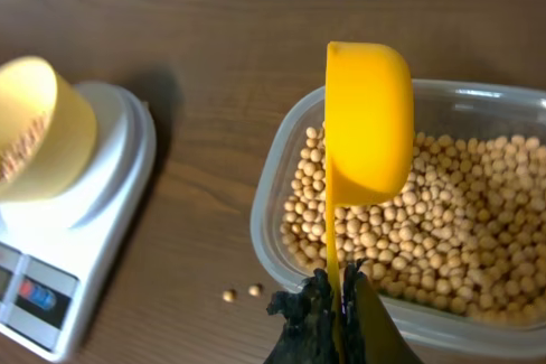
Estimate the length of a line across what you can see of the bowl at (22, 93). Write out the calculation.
Real span ≈ 11.2 cm
Edges: (34, 57), (34, 199)
Apparent span = 199 - 57 = 142 px
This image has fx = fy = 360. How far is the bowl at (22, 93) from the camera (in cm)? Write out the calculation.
Depth = focal length × real span / apparent span = 360 × 11.2 / 142 = 28.4 cm
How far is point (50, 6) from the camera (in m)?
0.481
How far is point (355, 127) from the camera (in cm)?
11.0
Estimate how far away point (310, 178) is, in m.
0.201
